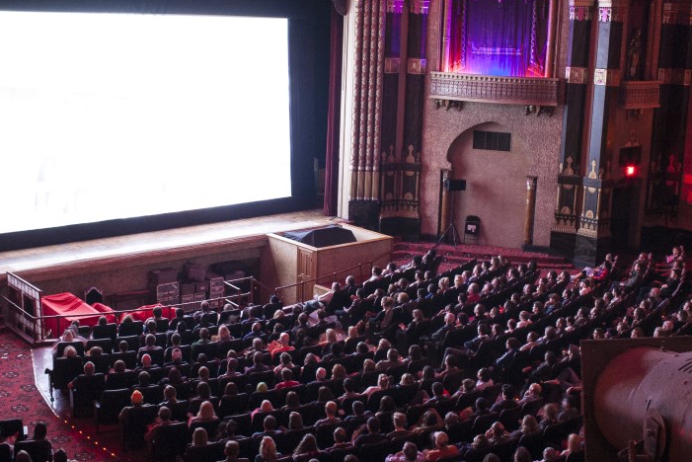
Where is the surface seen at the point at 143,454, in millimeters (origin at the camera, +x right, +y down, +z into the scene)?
(-2451, 2706, 11310)

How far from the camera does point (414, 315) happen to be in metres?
14.4

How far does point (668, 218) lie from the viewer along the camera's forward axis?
73.3ft

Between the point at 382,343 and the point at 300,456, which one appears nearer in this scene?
the point at 300,456

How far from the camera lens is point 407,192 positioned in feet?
73.5

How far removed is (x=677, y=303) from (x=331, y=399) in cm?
714

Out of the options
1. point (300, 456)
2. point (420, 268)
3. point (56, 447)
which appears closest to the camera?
point (300, 456)

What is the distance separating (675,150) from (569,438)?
48.5 ft

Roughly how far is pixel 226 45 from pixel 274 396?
39.9 ft

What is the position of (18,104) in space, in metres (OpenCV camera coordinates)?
(-6.59, -2.55, 18.54)

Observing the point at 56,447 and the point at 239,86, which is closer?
the point at 56,447

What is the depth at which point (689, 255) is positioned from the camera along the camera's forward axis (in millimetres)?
21189

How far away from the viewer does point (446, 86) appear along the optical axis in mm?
21546

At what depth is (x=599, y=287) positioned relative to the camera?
16.1 m

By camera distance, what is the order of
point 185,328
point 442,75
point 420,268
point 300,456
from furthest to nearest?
point 442,75
point 420,268
point 185,328
point 300,456

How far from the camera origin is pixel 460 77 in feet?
69.9

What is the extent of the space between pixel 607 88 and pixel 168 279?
34.1ft

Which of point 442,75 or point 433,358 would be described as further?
point 442,75

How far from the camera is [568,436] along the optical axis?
962 centimetres

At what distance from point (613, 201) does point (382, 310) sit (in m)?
8.91

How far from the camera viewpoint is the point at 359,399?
36.5 ft

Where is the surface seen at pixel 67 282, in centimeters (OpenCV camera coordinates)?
(-539, 100, 1799)

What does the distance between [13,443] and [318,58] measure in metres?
14.9
